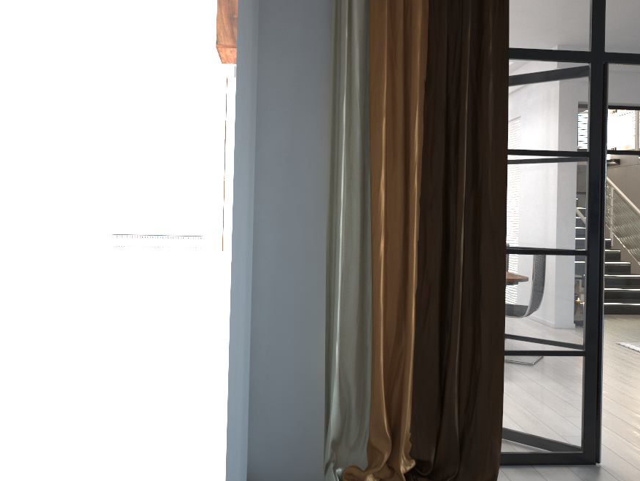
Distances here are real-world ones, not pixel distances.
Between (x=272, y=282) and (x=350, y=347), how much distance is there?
466mm

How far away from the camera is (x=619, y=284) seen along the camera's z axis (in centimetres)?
953

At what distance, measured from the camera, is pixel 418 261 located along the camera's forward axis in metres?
3.00

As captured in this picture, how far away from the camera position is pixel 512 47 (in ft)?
10.8

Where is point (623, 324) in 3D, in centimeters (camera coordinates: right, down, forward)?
(379, 105, 808)

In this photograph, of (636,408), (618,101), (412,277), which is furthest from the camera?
(618,101)

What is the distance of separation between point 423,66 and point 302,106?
23.5 inches

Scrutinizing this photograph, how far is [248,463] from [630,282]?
816cm

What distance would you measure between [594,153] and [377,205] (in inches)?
50.0

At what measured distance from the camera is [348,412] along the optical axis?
304 cm

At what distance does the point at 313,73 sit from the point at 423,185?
2.41 feet

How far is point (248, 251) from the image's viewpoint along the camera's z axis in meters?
2.48

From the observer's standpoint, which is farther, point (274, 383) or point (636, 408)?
point (636, 408)

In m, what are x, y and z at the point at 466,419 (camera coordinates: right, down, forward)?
(0.67, 0.81, 2.96)

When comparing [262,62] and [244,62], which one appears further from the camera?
[262,62]

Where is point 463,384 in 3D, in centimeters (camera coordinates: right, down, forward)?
(65, 66, 298)

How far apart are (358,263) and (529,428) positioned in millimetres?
1314

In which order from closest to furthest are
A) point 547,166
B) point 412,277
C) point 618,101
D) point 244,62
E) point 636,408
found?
1. point 244,62
2. point 412,277
3. point 547,166
4. point 636,408
5. point 618,101

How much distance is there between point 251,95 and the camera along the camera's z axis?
237 centimetres

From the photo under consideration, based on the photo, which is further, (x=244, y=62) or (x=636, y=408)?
(x=636, y=408)

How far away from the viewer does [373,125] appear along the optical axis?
2.94 m

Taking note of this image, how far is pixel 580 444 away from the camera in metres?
3.40

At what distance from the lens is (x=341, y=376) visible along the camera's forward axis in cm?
301
